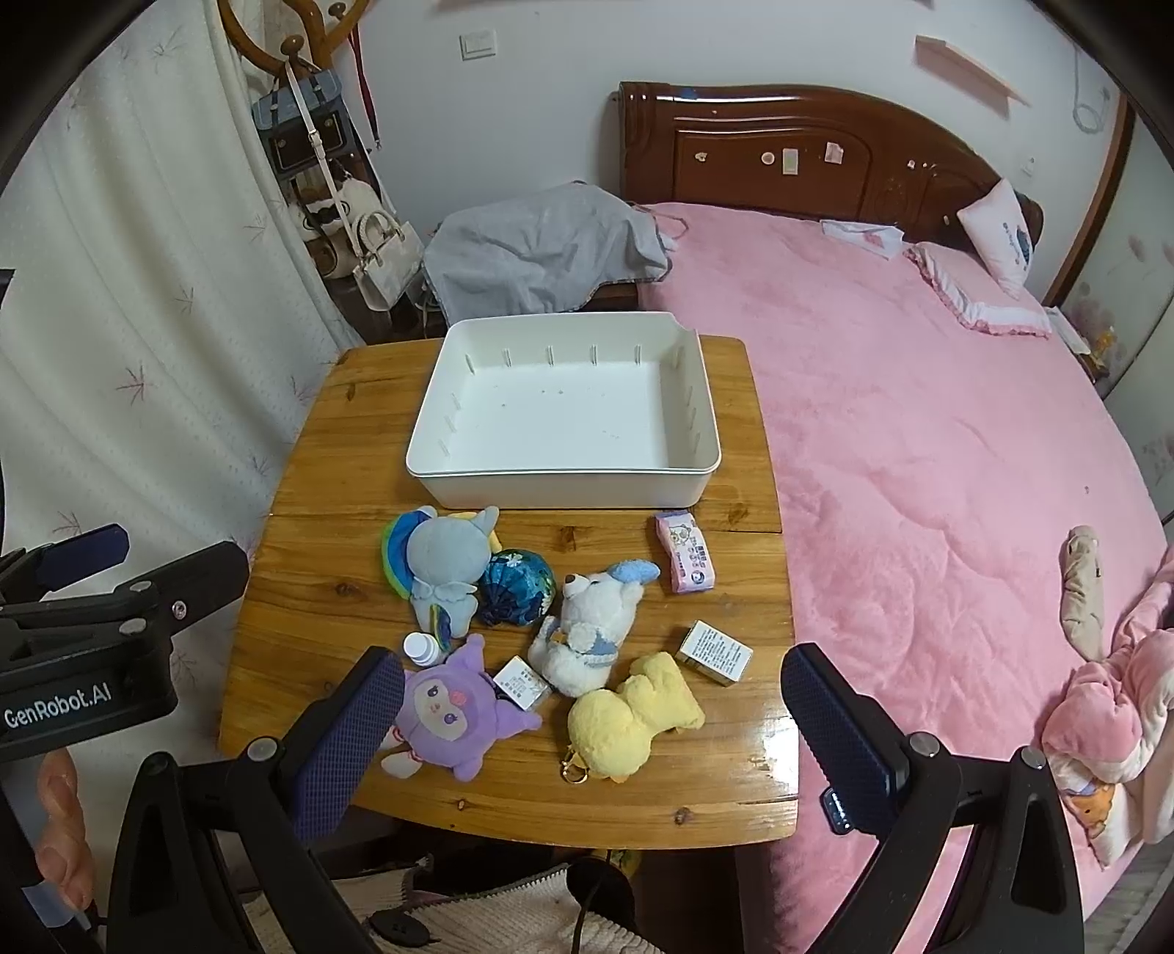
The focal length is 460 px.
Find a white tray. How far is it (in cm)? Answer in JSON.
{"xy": [540, 412], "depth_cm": 55.3}
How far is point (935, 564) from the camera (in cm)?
57.3
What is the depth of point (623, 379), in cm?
57.4
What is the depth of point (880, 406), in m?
0.70
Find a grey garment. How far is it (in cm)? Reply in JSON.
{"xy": [540, 253], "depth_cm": 87.3}
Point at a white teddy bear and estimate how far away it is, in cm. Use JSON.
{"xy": [577, 647], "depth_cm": 35.3}
